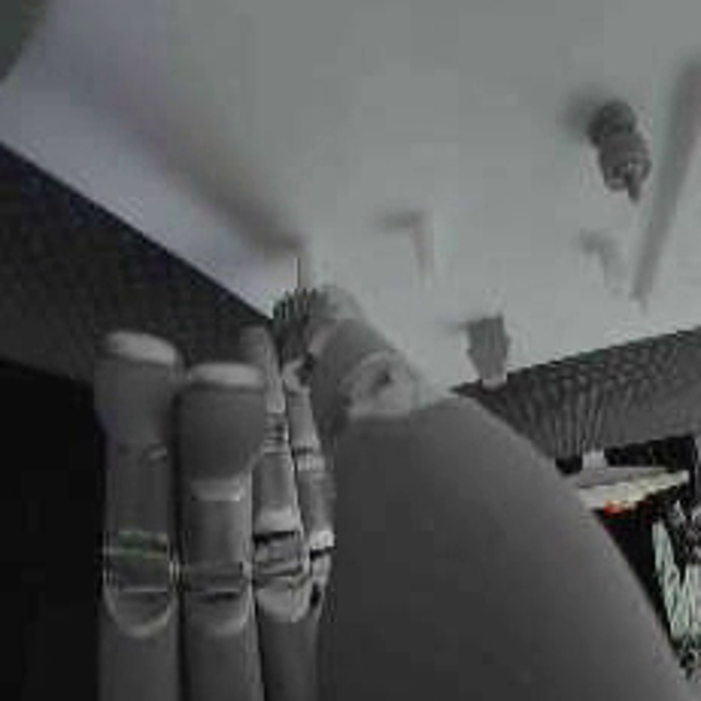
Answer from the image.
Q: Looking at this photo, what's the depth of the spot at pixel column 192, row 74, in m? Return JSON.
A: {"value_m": 0.087}
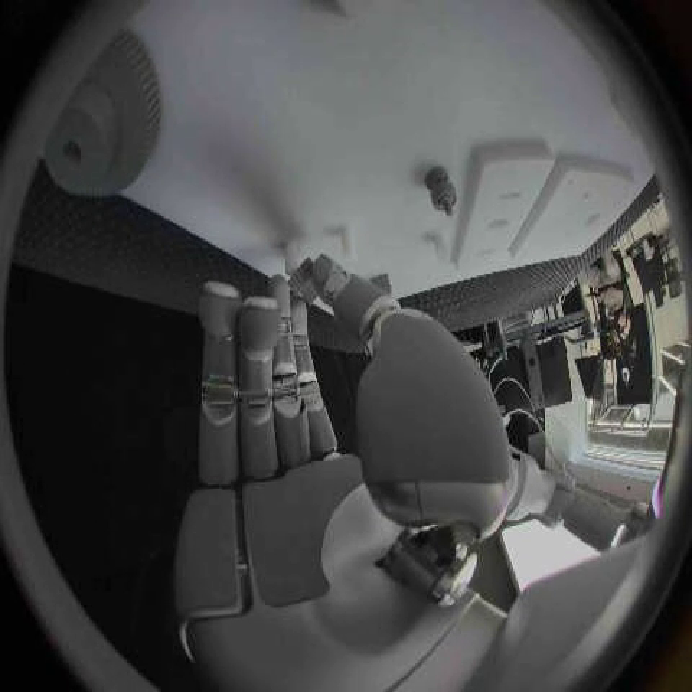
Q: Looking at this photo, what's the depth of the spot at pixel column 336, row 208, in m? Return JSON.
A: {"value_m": 0.103}
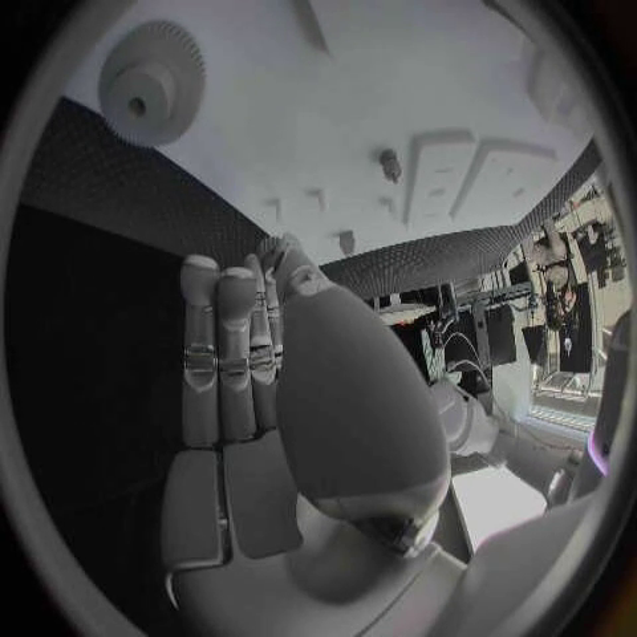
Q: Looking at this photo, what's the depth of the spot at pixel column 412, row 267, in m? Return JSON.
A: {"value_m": 0.366}
